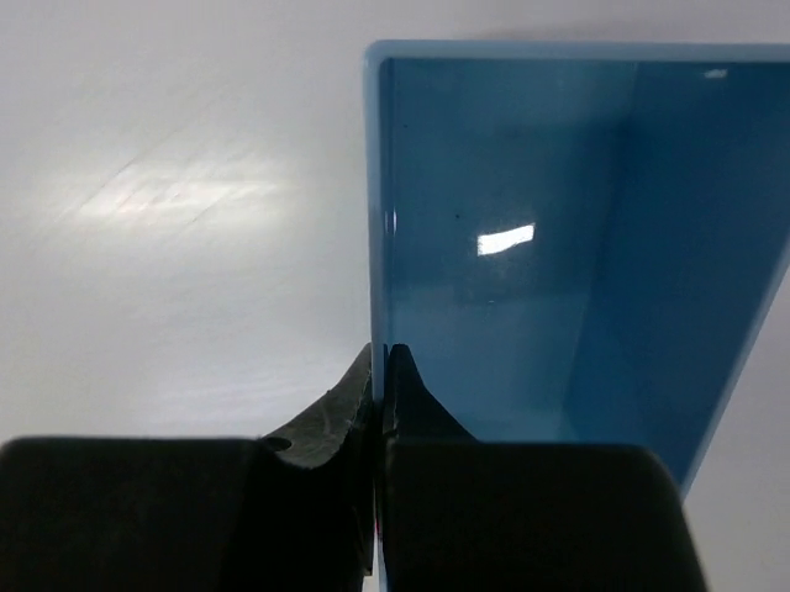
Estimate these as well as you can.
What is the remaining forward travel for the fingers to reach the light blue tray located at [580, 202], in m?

0.083 metres

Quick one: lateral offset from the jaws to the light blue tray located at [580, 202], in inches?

3.2 inches right

